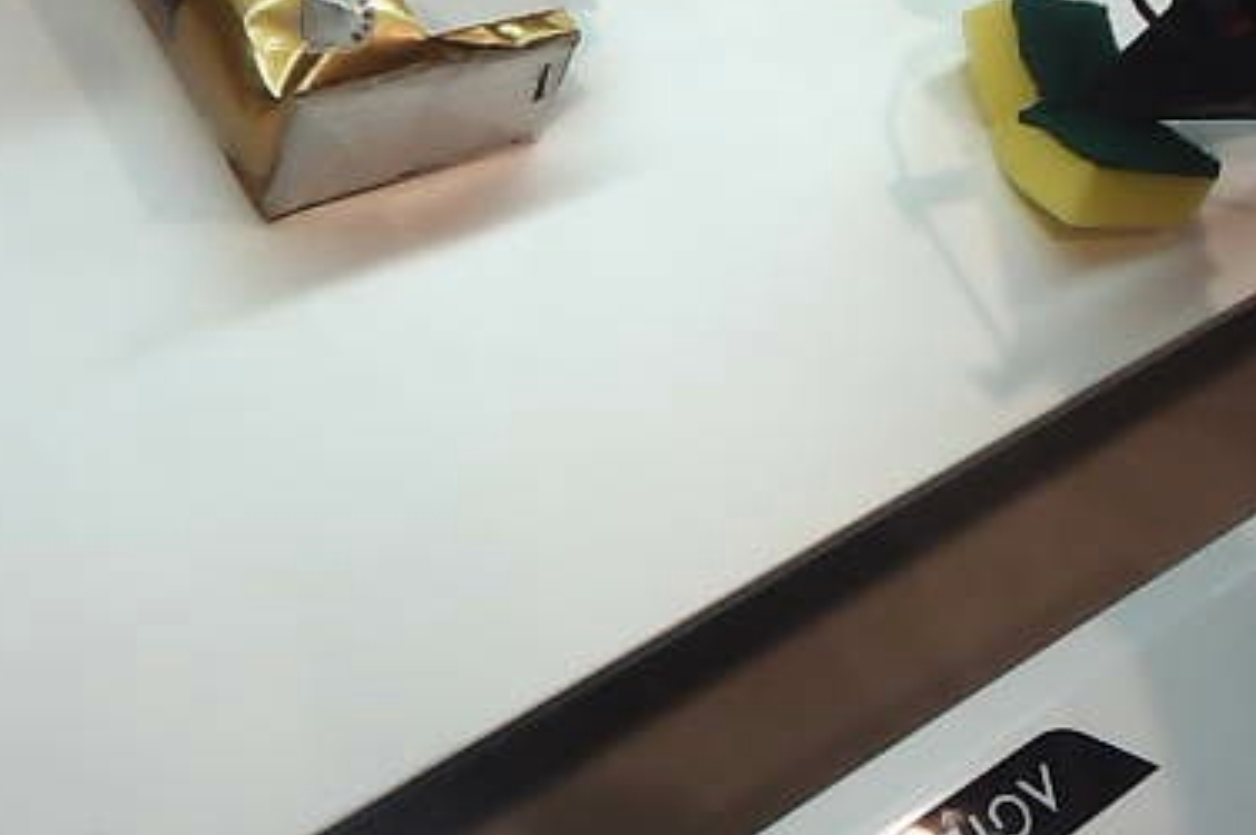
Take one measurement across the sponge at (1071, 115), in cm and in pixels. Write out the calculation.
True size ≈ 10.4 cm
Opposite edges: (989, 3), (1154, 226)
Apparent size = √((1154 − 989)² + (226 − 3)²) = 277 px
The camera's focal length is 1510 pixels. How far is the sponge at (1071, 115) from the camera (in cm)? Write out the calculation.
Distance = focal length × true size ÷ apparent size = 1510 × 10.4 ÷ 277 = 56.7 cm
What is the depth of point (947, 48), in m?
0.600
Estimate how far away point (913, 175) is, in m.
0.558
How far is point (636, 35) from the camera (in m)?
0.547
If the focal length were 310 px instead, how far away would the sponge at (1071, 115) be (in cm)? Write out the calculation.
Distance = focal length × true size ÷ apparent size = 310 × 10.4 ÷ 277 = 11.6 cm
